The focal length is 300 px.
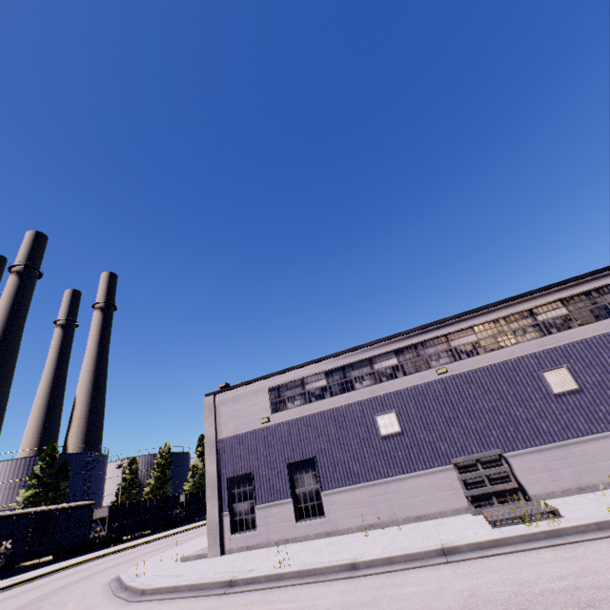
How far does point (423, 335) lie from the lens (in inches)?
609

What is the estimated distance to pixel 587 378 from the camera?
12414mm

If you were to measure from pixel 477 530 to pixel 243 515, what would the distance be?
1075cm

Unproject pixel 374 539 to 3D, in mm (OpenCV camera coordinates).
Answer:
(2528, 8594, 11156)

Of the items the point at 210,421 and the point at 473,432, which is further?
the point at 210,421

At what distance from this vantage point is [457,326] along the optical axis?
15.0m

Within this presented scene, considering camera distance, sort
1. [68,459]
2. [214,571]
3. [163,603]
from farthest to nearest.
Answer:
1. [68,459]
2. [214,571]
3. [163,603]

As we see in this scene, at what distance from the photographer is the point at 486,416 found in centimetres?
1312

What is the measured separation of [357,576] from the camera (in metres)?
8.53

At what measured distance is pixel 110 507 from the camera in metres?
36.9

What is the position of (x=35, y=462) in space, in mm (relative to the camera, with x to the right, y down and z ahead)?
(-41437, 24275, 46938)

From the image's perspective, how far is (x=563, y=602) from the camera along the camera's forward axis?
5129 millimetres

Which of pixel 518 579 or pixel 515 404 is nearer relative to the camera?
pixel 518 579

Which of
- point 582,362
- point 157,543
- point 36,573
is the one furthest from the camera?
point 157,543

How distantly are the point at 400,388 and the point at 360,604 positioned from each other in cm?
914

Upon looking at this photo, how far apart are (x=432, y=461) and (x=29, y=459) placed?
60.9 metres

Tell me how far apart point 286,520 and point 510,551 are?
9.66 meters

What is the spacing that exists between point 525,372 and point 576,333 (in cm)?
273

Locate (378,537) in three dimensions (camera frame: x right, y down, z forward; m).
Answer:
(2.77, 8.70, 11.44)

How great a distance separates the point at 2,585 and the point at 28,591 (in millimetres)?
6000

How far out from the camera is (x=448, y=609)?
18.8ft

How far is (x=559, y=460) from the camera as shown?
38.4 feet
